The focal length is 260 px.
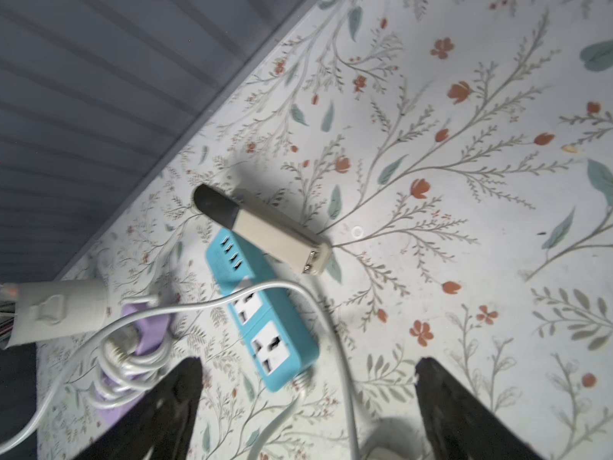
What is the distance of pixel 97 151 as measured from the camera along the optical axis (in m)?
0.397

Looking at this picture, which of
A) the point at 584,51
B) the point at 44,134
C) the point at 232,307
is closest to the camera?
the point at 584,51

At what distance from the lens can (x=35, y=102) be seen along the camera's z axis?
1.015ft

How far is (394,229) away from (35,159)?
0.496 m

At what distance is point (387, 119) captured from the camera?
0.225 m

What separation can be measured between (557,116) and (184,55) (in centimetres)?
37.4

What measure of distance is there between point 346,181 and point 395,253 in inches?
3.03

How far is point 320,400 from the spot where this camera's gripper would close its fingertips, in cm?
17.4

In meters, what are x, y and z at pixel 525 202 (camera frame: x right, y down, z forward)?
(0.148, -0.017, 0.169)

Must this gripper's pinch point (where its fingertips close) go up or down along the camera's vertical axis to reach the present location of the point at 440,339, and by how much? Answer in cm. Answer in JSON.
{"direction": "down", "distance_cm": 2.7}

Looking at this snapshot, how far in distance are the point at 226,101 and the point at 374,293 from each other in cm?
29.8

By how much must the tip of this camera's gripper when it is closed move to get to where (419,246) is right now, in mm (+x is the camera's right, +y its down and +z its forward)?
(87, -37, 107)

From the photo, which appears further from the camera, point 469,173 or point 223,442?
point 223,442

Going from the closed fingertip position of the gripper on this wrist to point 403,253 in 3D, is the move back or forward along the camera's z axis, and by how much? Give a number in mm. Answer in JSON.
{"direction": "forward", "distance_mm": 114}

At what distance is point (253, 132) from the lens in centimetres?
31.4

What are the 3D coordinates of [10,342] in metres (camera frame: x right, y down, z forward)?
(-0.431, 0.153, 0.388)

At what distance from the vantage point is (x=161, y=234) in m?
0.407

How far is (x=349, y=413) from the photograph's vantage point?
0.223 meters

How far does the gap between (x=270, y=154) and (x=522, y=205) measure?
23.5cm

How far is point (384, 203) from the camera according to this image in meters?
0.221

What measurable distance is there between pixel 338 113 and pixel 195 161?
227mm

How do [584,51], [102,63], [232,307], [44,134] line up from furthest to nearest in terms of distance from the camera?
[44,134]
[102,63]
[232,307]
[584,51]

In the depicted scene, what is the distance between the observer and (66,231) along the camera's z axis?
1.766ft

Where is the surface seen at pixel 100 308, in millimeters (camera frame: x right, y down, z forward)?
(-367, 129, 471)

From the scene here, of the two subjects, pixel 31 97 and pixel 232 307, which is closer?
pixel 232 307

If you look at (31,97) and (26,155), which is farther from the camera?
(26,155)

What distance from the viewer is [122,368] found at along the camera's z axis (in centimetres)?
31.9
